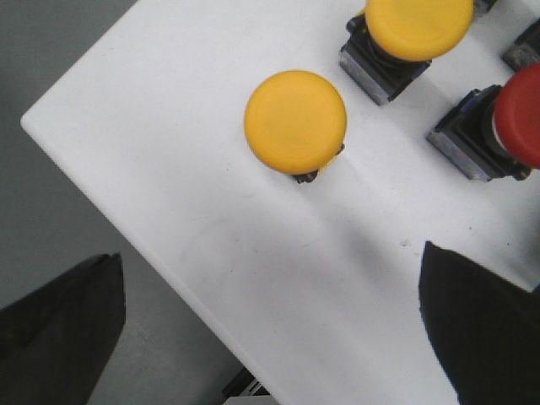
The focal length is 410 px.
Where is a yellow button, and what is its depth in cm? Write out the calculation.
Location: (295, 120)
Edges: (295, 71), (295, 174)
Apparent size = 174 - 71 = 103 px
Real size ≈ 3.7 cm
Depth = focal length · real size / apparent size = 410 · 3.7 / 103 = 14.7 cm
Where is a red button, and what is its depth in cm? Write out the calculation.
Location: (518, 100)
Edges: (517, 73), (517, 159)
Apparent size = 159 - 73 = 86 px
Real size ≈ 3.0 cm
Depth = focal length · real size / apparent size = 410 · 3.0 / 86 = 14.3 cm
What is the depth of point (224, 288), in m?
0.223
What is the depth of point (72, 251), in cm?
99.6
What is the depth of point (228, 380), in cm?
94.0
